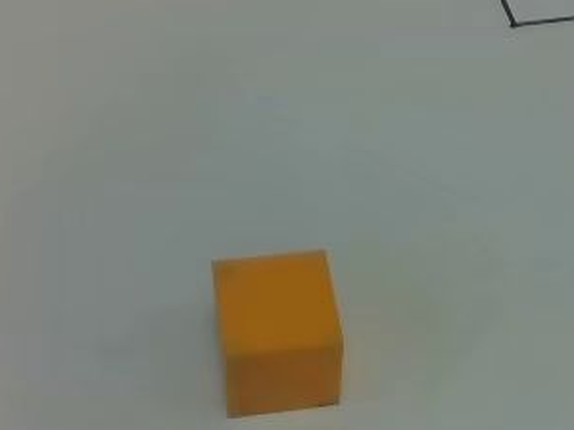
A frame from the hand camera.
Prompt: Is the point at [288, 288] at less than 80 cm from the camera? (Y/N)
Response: Y

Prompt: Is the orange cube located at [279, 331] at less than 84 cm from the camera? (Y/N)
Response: Y

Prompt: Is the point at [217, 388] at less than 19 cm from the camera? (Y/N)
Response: N

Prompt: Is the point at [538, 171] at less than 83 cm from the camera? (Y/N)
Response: Y

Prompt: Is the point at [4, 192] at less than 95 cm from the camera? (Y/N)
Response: Y

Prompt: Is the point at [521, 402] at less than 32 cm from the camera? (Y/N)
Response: N

